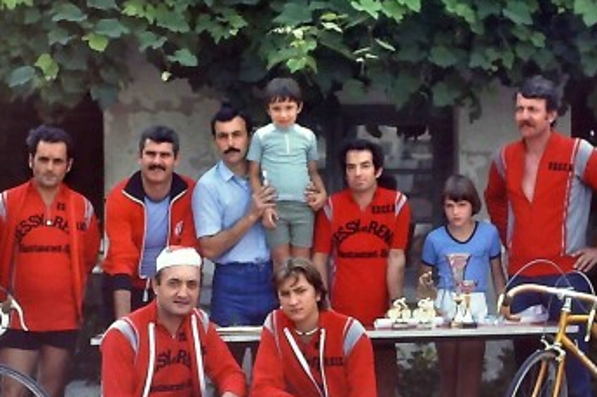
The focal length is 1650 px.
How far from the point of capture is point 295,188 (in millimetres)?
8689

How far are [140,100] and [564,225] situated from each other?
3.97 m

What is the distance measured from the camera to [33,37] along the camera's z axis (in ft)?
33.9

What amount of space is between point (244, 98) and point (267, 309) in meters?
2.34

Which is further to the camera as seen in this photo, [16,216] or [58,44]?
[58,44]

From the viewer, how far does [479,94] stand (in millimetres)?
10601

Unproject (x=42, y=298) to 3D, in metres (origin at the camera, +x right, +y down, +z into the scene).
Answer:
(-1.30, 0.51, 8.42)

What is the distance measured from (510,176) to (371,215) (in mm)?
774

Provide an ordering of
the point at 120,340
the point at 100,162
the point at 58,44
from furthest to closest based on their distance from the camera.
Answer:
1. the point at 100,162
2. the point at 58,44
3. the point at 120,340

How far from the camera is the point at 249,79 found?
10594 mm

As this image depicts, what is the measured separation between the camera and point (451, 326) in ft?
27.1

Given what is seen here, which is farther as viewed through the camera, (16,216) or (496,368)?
(496,368)

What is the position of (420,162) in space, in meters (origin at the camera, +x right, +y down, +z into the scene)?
(0.88, -0.26, 11.95)

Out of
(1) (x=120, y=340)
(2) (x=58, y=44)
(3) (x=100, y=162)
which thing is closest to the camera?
(1) (x=120, y=340)

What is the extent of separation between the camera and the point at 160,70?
437 inches

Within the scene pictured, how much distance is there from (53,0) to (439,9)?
242cm

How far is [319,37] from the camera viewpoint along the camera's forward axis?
1006 centimetres

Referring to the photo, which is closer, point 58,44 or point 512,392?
point 512,392

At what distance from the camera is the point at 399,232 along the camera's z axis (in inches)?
344

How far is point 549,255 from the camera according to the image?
8634 millimetres

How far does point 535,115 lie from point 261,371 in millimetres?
2047

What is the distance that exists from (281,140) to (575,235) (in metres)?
1.63

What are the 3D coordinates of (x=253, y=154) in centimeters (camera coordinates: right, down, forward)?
(-24, -23, 870)
